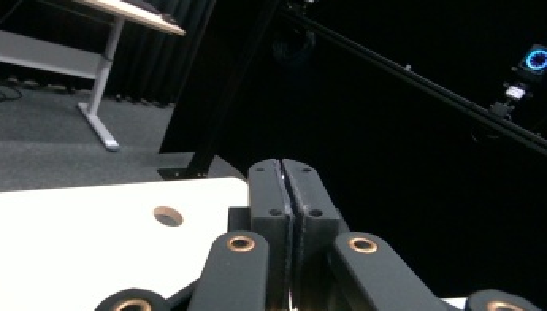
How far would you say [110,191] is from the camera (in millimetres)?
507

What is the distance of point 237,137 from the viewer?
6.163 ft

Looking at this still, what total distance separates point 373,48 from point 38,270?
1398mm

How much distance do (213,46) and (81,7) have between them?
0.918 m

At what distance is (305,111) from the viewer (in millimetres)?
1627

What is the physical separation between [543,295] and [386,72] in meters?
0.892

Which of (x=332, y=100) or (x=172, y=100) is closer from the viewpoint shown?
(x=332, y=100)

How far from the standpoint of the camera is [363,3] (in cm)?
147.9

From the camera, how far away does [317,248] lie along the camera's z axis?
78 millimetres

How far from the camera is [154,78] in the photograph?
2.571 meters

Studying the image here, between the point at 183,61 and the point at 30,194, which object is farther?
the point at 183,61

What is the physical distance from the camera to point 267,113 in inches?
69.43

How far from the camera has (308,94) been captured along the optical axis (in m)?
1.620

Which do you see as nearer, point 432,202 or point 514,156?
point 514,156

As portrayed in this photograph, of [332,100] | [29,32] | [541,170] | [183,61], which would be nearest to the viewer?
[541,170]

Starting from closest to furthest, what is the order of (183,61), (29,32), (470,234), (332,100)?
(470,234) → (332,100) → (29,32) → (183,61)

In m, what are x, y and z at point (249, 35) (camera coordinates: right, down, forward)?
(-0.117, -0.573, 1.662)

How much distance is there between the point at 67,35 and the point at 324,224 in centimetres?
229.5

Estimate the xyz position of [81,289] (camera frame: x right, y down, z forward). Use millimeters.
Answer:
(-204, 143, 346)

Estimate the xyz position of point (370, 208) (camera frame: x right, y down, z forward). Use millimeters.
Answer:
(390, 217, 1426)

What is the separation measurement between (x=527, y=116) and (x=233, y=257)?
134.7 centimetres

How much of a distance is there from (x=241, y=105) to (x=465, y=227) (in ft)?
3.834

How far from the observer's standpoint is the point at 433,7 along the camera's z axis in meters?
1.316
